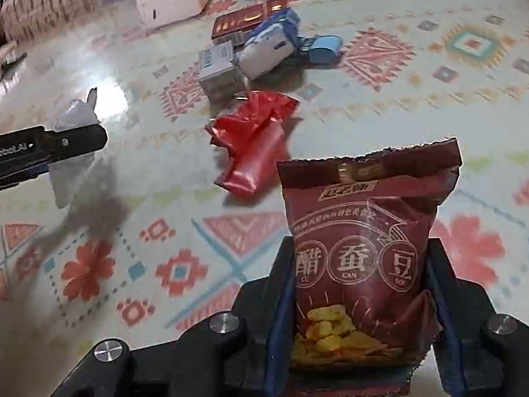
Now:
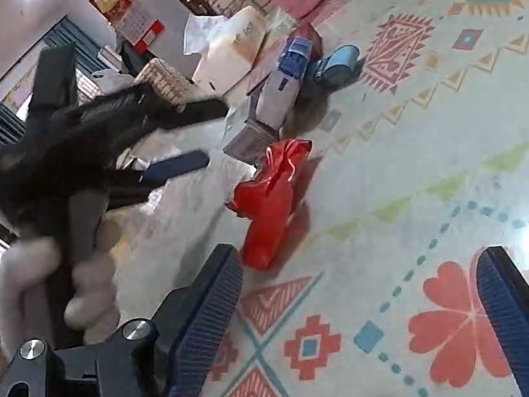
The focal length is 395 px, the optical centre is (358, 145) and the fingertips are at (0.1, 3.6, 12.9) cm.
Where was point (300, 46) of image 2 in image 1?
[294, 19]
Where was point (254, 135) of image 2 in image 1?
[233, 77]
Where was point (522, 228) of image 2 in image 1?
[486, 207]
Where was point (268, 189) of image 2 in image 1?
[256, 130]
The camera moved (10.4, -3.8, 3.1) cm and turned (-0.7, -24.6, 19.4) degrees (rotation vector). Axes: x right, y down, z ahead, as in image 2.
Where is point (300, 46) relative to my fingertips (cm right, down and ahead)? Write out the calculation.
In image 1: (294, 19)
Lens distortion: small
Without the rotation = (294, 19) rotated by (0.7, 24.6, -19.4) degrees = (423, 13)
Disparity in x = 423 - 300 = 123 px
Pixels from centre = 423 - 358 = 65 px
Depth = (focal length * move right - pixels from centre * move ahead) / disparity = (395 * 10.4 - 65 * 3.1) / 123 = (4108 - 201.5) / 123 = 3906.5 / 123 = 31.8 cm
Right of the camera ~ -4.8 cm
Down from the camera ~ -8.2 cm
Offset = (right, down, depth) - fingertips = (-4.8, -8.2, 31.8) - (0.1, 3.6, 12.9) = (-4.9, -11.8, 18.9) cm
Would closing now pinch that exact spot? no
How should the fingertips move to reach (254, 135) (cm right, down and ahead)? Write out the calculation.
In image 1: (233, 77)
Lens distortion: small
Without the rotation = (233, 77) rotated by (0.7, 24.6, -19.4) degrees = (388, 91)
Disparity in x = 388 - 254 = 134 px
Pixels from centre = 388 - 358 = 30 px
Depth = (focal length * move right - pixels from centre * move ahead) / disparity = (395 * 10.4 - 30 * 3.1) / 134 = (4108 - 93) / 134 = 4015 / 134 = 30.0 cm
Right of the camera ~ -8.1 cm
Down from the camera ~ -0.7 cm
Offset = (right, down, depth) - fingertips = (-8.1, -0.7, 30.0) - (0.1, 3.6, 12.9) = (-8.2, -4.3, 17.1) cm
Would closing now pinch that exact spot? no
